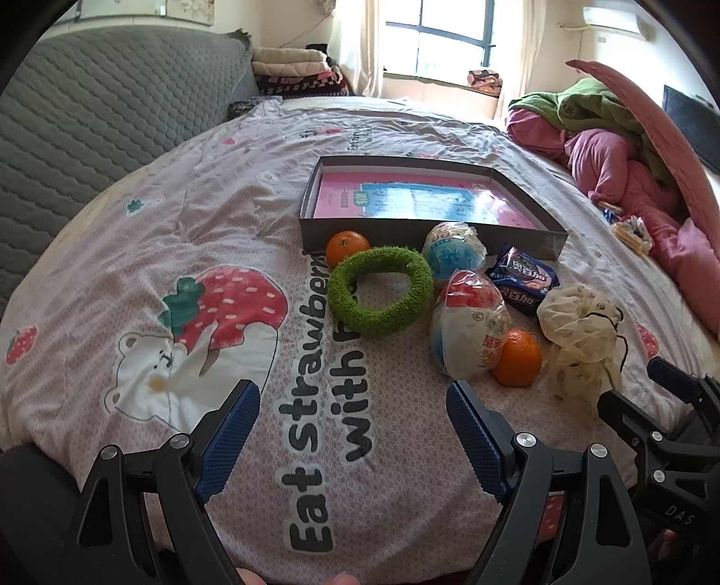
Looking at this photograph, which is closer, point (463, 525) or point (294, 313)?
point (463, 525)

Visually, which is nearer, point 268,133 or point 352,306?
point 352,306

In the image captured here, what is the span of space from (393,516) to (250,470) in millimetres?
82

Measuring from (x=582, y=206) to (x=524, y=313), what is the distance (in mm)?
414

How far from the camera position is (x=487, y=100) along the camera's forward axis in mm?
2109

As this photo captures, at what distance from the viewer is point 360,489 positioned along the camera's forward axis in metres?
0.127

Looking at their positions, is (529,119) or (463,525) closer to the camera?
(463,525)

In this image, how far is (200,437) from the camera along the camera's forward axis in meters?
0.069

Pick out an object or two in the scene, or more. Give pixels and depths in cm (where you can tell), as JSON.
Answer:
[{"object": "green fuzzy ring", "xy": [380, 291]}, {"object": "dark blue snack packet", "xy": [524, 278], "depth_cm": 20.3}, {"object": "beige drawstring pouch", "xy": [581, 333], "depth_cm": 13.4}, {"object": "shallow grey box", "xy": [427, 200], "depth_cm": 34.1}, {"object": "grey quilted headboard", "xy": [90, 109]}]

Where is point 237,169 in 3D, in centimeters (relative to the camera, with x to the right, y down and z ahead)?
(-20.1, -23.8, 40.0)

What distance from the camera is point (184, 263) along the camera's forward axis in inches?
9.16

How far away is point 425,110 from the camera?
42.95 inches

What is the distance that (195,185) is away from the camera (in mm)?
370

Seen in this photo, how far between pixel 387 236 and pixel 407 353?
116mm

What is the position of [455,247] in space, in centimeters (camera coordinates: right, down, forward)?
(7.3, -4.5, 19.1)

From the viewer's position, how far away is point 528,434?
0.068 metres

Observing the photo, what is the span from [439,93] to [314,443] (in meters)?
3.178

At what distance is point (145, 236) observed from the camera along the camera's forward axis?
271 mm
